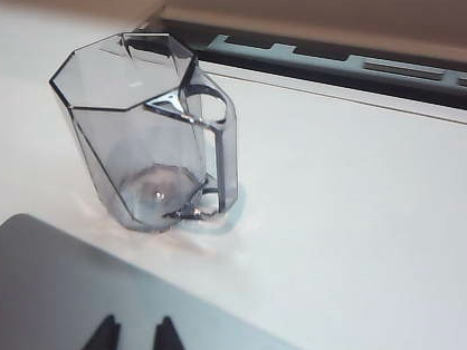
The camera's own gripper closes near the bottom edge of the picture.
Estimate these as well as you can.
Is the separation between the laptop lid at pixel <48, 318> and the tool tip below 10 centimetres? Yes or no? no
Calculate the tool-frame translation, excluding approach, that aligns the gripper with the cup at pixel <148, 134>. 1.4 centimetres left, then 5.1 centimetres down
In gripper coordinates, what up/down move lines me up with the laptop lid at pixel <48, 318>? 12.9 centimetres down
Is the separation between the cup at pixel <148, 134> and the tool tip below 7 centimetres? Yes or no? no
